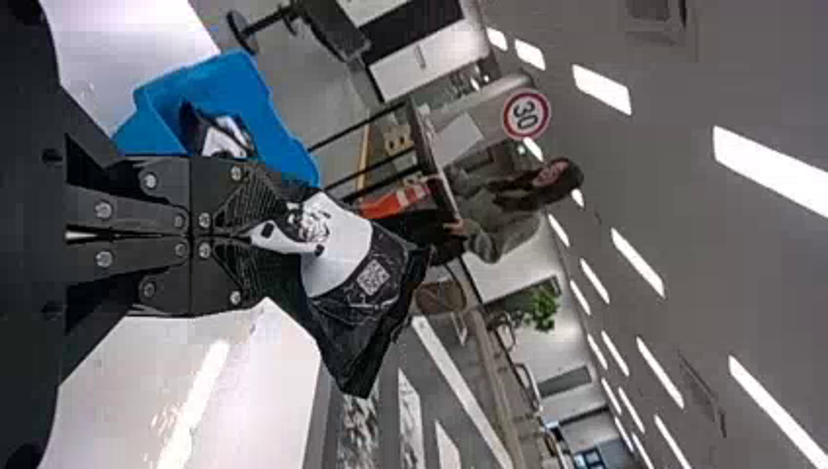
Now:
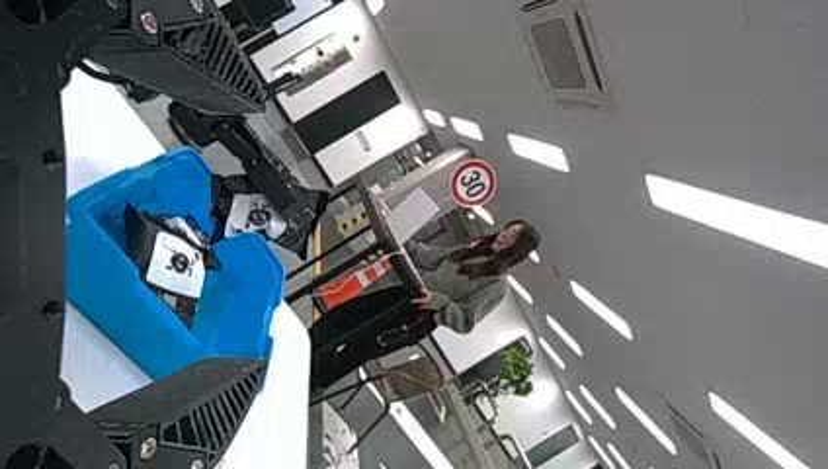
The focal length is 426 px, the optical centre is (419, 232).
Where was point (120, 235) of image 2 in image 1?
[177, 127]
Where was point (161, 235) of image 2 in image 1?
[211, 131]
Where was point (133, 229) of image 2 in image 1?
[188, 124]
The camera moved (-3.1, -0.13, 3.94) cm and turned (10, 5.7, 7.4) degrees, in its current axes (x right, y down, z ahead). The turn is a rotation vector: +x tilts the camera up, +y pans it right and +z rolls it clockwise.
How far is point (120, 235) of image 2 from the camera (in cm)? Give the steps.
Match in image 1: (177, 127)
Lens distortion: small
With the camera's turn undone = (177, 127) rotated by (-10, -5.7, -7.4) degrees = (116, 235)
Disparity in x = 116 - 120 = -4 px, too small to triangulate
Depth by eye: about 42.9 cm
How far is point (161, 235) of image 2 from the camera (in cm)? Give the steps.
Match in image 1: (211, 131)
Lens distortion: small
With the camera's turn undone = (211, 131) rotated by (-10, -5.7, -7.4) degrees = (154, 235)
Disparity in x = 154 - 161 = -7 px, too small to triangulate
Depth by eye: about 43.4 cm
